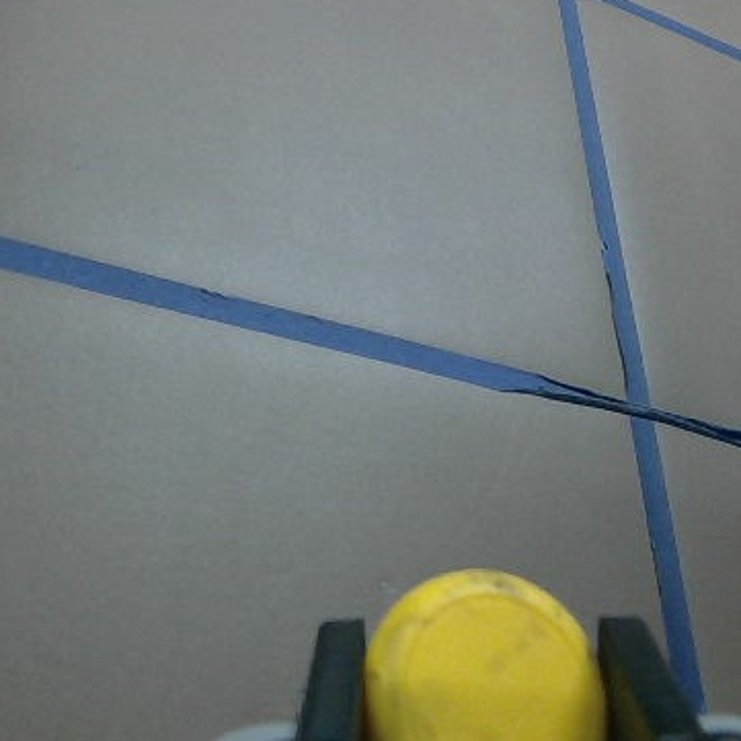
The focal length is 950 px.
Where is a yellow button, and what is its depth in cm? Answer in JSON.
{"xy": [485, 696], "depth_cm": 13.5}
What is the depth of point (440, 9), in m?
0.40
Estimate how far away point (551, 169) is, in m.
0.37
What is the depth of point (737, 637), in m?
0.29
